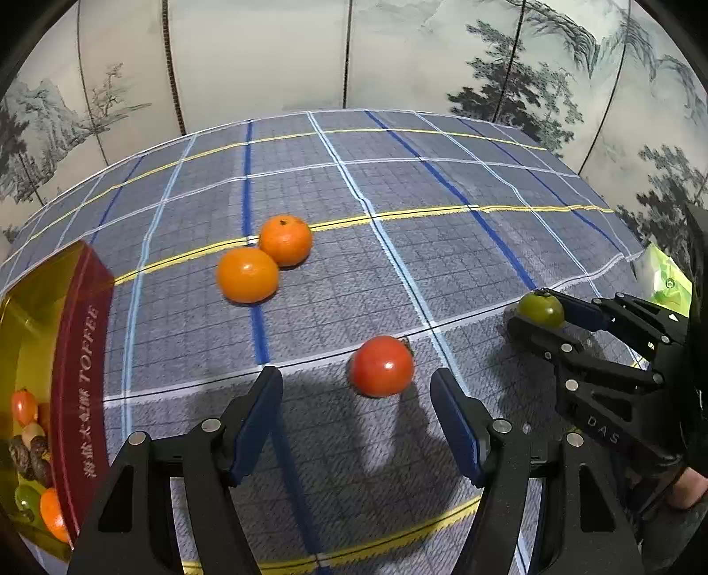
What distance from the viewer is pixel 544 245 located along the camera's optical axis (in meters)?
0.226

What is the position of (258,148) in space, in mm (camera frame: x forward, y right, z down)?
(302, -128, -199)

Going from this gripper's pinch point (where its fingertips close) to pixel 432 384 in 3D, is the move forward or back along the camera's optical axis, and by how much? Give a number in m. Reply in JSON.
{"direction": "back", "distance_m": 0.019}

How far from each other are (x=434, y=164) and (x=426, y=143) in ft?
0.235

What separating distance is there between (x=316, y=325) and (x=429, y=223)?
0.137 metres

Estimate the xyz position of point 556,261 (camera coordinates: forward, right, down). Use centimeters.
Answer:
(21.4, 20.1, -3.7)

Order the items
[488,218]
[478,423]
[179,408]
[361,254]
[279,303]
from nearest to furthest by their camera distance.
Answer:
1. [478,423]
2. [179,408]
3. [279,303]
4. [361,254]
5. [488,218]

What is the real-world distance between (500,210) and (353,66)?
666mm

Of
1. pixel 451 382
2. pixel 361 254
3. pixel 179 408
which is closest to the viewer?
pixel 451 382

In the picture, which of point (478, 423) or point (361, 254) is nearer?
point (478, 423)

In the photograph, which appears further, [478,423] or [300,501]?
[300,501]

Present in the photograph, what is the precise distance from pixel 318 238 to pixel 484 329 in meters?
0.138

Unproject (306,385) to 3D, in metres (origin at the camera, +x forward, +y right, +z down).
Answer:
(0.140, -0.026, 0.047)

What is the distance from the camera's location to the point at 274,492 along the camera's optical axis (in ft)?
0.344

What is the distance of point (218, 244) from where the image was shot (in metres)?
0.196

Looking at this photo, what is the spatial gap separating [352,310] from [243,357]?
0.072 metres

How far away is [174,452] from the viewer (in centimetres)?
6.1

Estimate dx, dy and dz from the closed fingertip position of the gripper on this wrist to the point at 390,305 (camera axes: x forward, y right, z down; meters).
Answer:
(0.043, 0.023, -0.031)

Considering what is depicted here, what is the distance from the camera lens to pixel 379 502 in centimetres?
10.6

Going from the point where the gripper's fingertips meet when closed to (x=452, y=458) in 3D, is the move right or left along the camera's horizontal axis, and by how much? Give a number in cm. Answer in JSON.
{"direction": "right", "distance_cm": 5.2}

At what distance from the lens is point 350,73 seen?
58.3 centimetres

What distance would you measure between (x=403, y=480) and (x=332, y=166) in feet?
0.953

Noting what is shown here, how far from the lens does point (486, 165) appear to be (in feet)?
1.048

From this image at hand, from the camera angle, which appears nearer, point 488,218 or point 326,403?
point 326,403

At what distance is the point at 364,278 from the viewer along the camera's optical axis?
184 mm

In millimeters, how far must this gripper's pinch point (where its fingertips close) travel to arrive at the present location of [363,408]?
24

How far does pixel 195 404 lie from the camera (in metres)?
0.126
